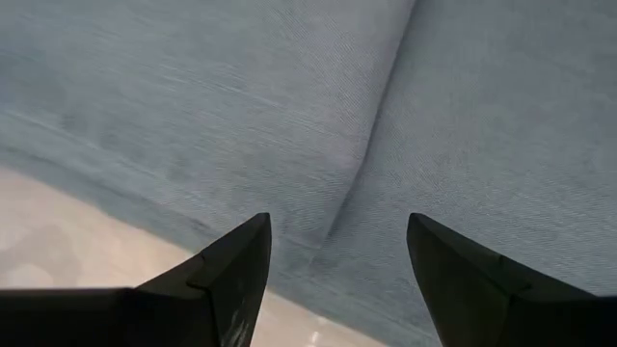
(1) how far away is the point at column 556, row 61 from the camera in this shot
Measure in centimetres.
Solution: 12.8 cm
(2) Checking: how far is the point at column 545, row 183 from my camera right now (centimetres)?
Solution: 13.3 cm
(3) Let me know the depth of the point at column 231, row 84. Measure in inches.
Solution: 6.4 in
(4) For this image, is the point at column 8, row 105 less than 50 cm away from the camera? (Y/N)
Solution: Y
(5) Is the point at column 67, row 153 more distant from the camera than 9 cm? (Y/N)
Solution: Y
